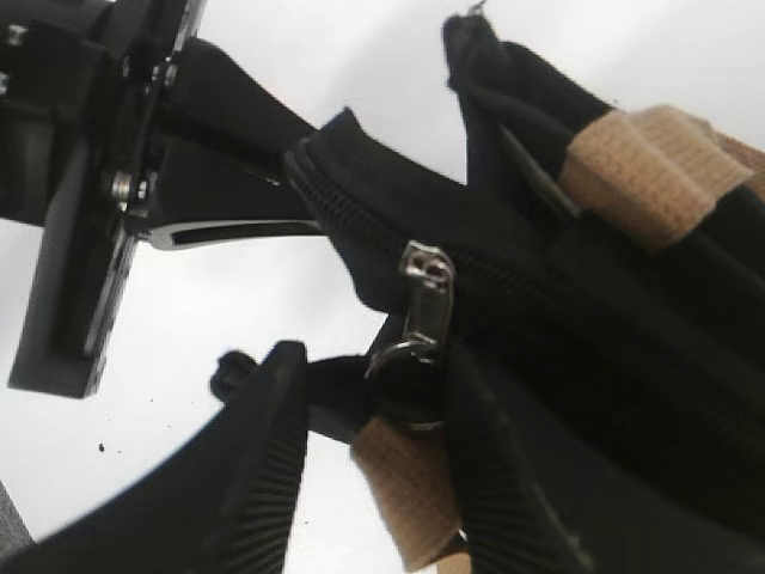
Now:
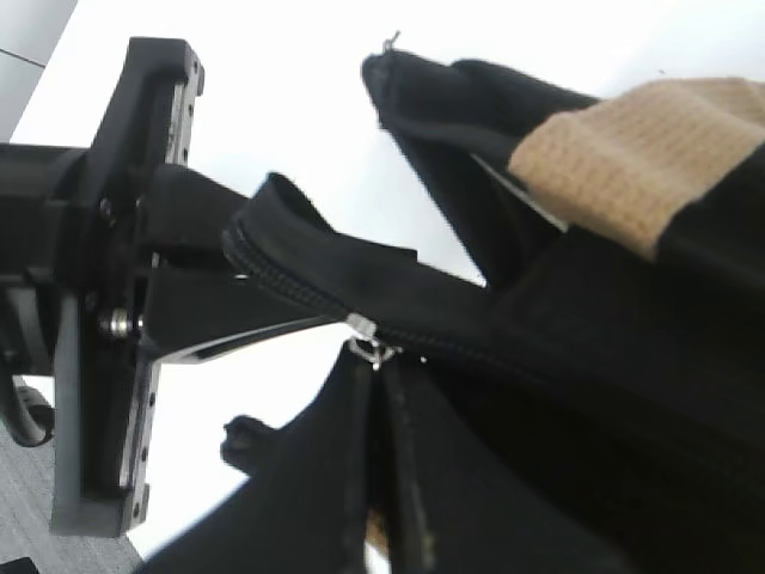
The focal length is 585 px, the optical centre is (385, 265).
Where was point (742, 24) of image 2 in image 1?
[691, 80]
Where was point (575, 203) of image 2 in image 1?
[622, 190]
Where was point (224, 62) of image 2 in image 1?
out of view
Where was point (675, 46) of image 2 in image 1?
[632, 84]
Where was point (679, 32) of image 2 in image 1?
[638, 73]
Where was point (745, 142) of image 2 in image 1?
[735, 174]
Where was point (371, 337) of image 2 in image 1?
moved
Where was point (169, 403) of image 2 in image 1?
hidden
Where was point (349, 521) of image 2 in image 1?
on the gripper
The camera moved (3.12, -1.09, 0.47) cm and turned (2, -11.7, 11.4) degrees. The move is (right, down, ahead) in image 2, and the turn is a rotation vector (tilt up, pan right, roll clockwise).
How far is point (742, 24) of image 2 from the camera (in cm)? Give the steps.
Same point in image 1: (691, 80)
Lens distortion: small
With the camera's turn undone = (691, 80) rotated by (-2, 11.7, -11.4) degrees = (808, 3)
Parallax in x = 808 - 742 = 66 px
Pixels from centre = 808 - 385 = 423 px
Depth = (focal length * move right - pixels from centre * move ahead) / parallax = (585 * 3.12 - 423 * 0.47) / 66 = (1825.2 - 198.81) / 66 = 1626.39 / 66 = 24.6 cm
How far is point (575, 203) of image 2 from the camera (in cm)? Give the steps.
Same point in image 1: (622, 190)
Lens distortion: small
With the camera's turn undone = (622, 190) rotated by (-2, 11.7, -11.4) degrees = (753, 141)
Parallax in x = 753 - 575 = 178 px
Pixels from centre = 753 - 385 = 368 px
Depth = (focal length * move right - pixels from centre * move ahead) / parallax = (585 * 3.12 - 368 * 0.47) / 178 = (1825.2 - 172.96) / 178 = 1652.24 / 178 = 9.3 cm
